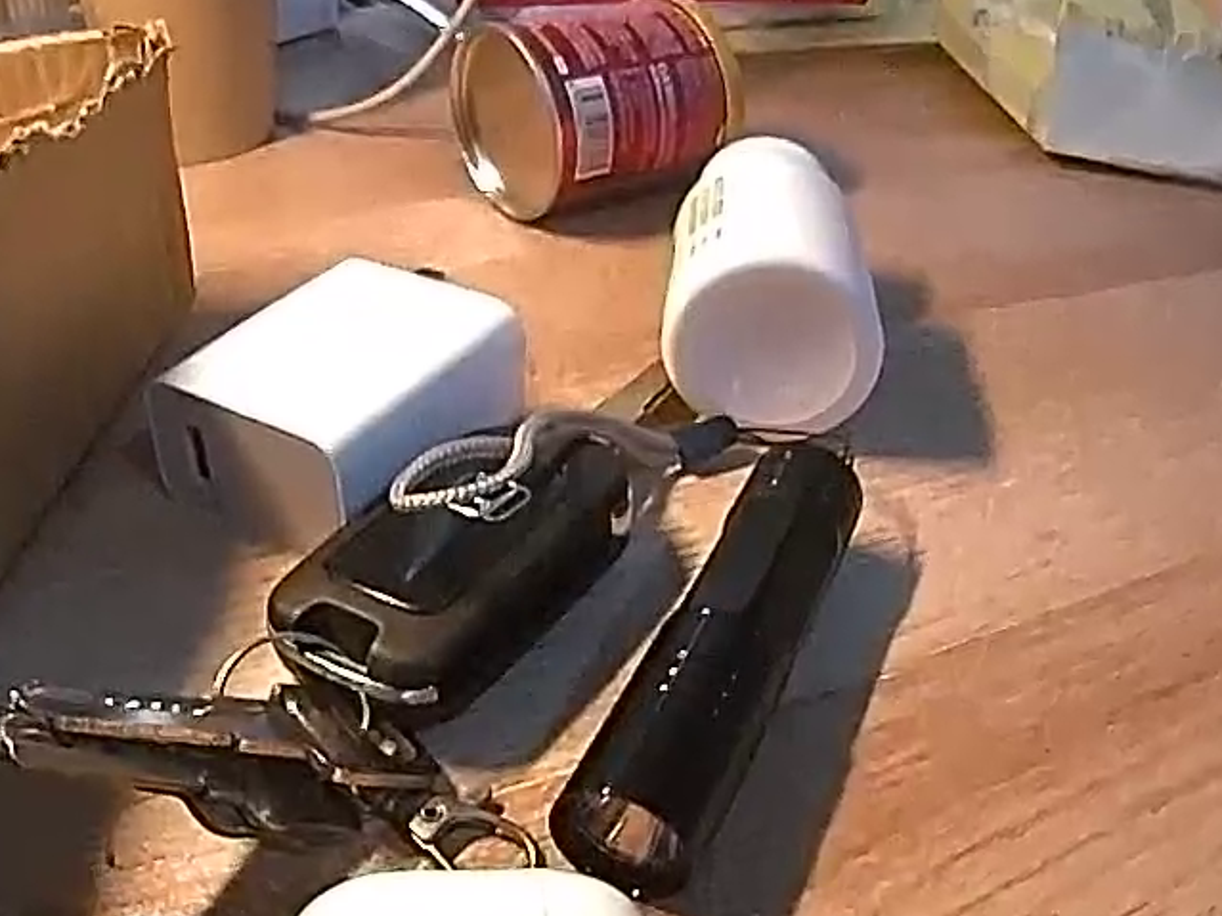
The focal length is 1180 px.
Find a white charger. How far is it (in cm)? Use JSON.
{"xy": [295, 419], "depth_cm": 19.0}
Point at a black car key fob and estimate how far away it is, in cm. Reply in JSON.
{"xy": [412, 609], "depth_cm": 17.0}
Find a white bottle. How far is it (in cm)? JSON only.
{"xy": [773, 333], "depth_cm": 20.9}
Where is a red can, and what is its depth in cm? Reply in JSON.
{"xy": [603, 100], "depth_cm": 27.3}
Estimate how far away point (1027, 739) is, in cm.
17.1
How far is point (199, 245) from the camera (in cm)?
30.6
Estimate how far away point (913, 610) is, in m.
0.192
